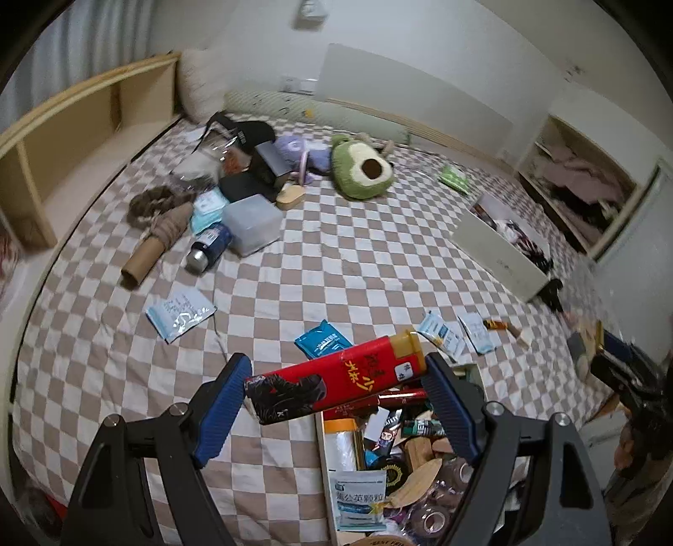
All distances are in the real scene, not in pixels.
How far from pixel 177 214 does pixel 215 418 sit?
0.463m

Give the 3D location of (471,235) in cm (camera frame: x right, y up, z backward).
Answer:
(37.9, 14.4, -63.0)

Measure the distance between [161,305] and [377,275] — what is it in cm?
40.3

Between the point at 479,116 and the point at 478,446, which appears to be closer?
the point at 478,446

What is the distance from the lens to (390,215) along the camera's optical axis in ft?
2.216

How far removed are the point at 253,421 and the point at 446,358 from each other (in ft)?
1.121

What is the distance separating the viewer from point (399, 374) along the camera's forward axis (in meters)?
0.095

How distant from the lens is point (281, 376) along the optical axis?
10.1cm

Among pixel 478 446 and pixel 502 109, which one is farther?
pixel 502 109

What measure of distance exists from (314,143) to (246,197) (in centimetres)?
32.1

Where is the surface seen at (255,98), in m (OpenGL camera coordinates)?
(-0.344, 0.827, -0.867)

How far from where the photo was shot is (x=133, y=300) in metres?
0.324

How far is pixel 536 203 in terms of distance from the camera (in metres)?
1.143

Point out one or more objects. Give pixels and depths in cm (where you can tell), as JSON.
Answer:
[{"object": "clear plastic box", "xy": [253, 225]}, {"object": "avocado plush", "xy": [362, 168], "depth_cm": 63.0}, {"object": "printed sachet", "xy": [179, 313], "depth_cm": 33.8}, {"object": "blue packet", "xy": [322, 342], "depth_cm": 38.1}, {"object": "gold cap", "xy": [404, 346], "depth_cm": 9.7}]

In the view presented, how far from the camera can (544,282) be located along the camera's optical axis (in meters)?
0.530

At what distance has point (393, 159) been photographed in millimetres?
941

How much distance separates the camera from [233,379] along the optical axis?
3.57 inches
